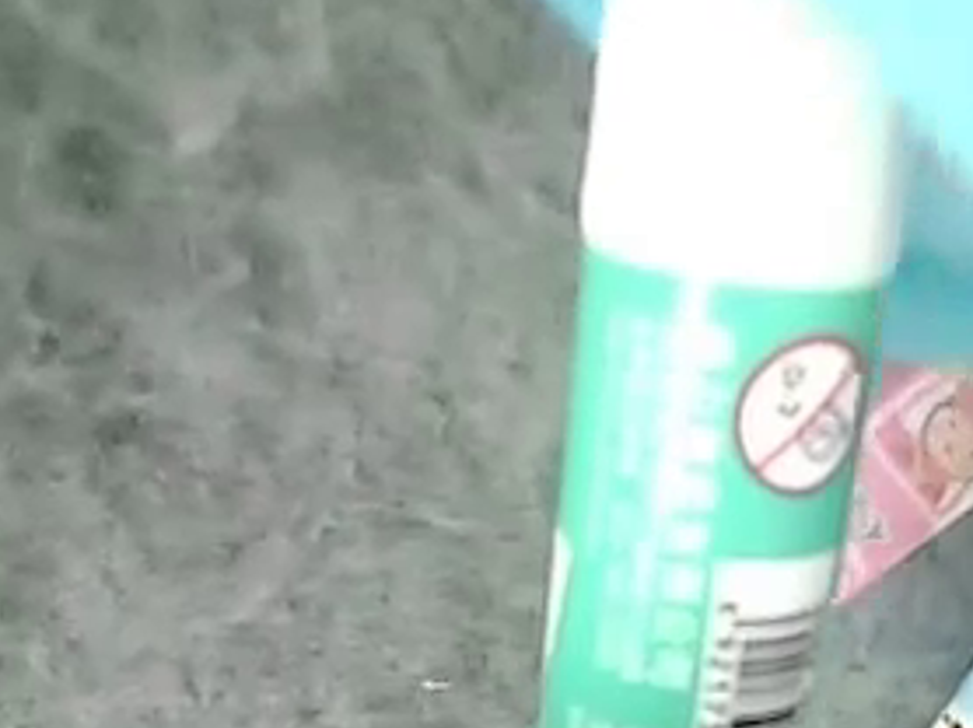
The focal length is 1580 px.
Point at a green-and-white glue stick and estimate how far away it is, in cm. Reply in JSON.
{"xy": [740, 180], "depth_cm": 9.9}
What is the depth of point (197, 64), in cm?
17.0
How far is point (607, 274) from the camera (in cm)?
10.6
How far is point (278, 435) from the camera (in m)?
0.19
